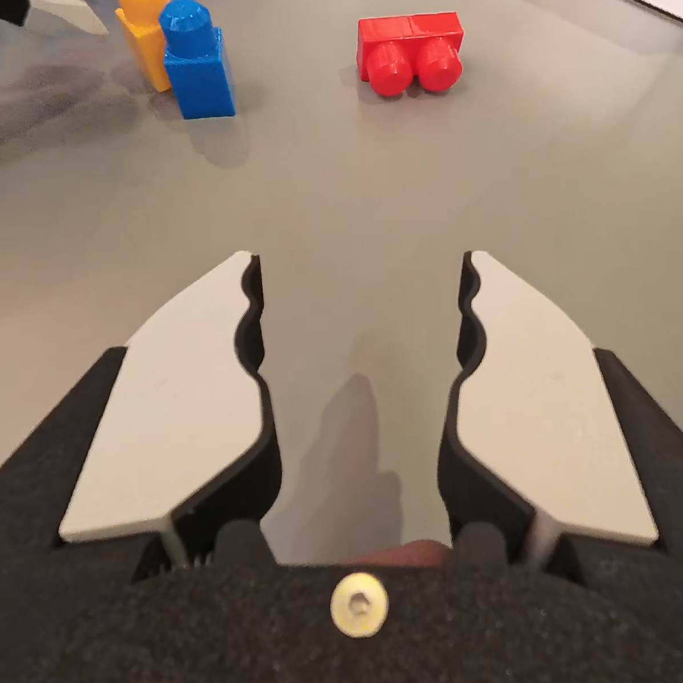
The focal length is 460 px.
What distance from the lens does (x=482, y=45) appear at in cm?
29.9

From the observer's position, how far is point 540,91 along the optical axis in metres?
0.28

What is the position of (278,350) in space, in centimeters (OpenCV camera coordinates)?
(-2.8, 0.3, 21.5)

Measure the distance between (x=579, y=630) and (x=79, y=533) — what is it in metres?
0.06

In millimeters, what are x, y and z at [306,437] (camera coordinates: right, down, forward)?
(-14, 38, 200)

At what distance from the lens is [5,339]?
8.63 inches

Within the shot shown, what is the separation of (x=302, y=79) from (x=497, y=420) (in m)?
0.29

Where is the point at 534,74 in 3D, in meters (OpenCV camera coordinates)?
(0.133, -0.183, 0.287)

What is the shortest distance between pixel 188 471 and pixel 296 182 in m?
0.21

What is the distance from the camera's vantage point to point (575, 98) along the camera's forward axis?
10.93 inches

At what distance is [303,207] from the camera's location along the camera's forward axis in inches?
9.71

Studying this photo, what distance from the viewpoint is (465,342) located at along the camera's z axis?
106mm

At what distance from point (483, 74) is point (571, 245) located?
0.14 metres

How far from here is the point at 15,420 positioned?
0.20 m

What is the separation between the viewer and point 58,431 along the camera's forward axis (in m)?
0.08

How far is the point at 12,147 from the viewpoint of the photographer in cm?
26.5

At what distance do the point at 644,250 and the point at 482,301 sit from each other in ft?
0.62
